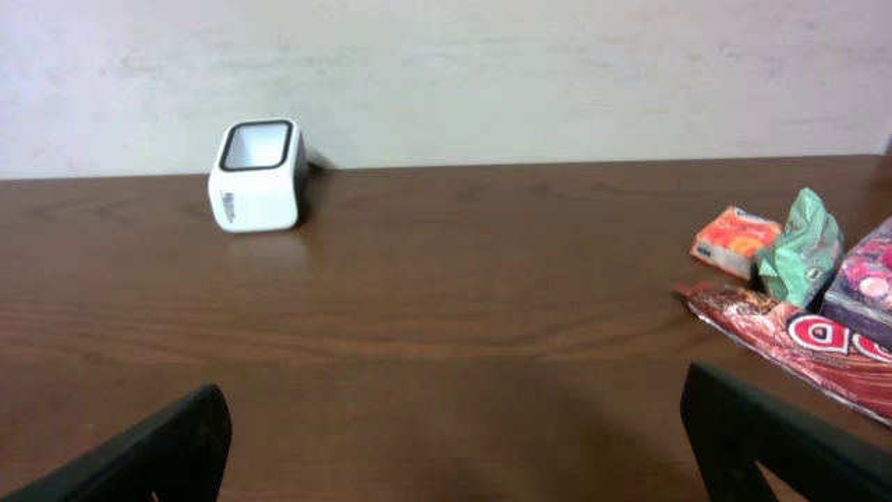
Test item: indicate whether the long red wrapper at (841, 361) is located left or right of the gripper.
Right, as far as I can tell.

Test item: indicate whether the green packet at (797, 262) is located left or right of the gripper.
Right, as far as I can tell.

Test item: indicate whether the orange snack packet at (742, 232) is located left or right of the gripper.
Right, as far as I can tell.

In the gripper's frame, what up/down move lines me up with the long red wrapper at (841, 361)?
Go 0.111 m down.

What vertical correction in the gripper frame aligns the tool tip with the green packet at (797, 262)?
It's 0.075 m down.

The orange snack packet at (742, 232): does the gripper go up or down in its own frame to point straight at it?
You'd move down.

